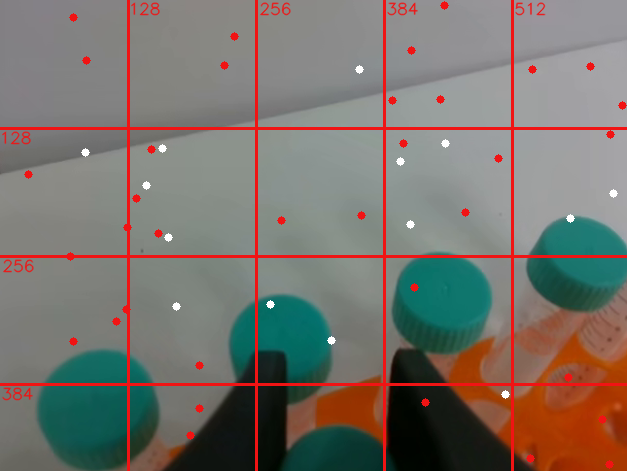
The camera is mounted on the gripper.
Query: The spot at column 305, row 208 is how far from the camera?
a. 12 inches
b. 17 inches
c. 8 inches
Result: a
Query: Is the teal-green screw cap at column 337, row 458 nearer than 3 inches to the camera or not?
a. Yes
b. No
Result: b
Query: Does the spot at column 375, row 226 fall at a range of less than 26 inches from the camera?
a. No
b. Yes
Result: b
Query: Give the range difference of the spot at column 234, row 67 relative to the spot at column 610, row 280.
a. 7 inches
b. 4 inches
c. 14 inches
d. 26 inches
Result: a
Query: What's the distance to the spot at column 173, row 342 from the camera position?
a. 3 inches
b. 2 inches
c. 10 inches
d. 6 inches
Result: c
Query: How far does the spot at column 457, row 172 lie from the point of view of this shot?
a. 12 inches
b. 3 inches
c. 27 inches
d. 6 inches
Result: a
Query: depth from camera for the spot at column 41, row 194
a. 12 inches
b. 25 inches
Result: a
